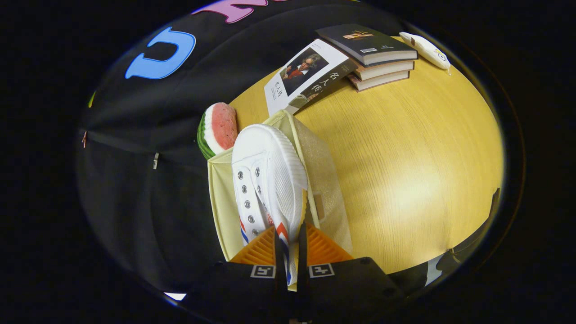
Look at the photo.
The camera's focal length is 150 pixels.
Ranking pixel <339, 90> and pixel <288, 155> by depth, the farther comes out as pixel <339, 90>.
Between pixel <179, 215> and pixel <321, 86>, the one that lies farther from the camera is pixel <179, 215>.
The distance of pixel <321, 86> from pixel <288, 155> is about 24.3 cm.
As far as I can tell, pixel <393, 182> is 24.0 cm from the camera.
Pixel <203, 248> appears at a camera distance of 66.3 cm.
The distance between the lens and pixel <350, 243> is 25.6 cm.
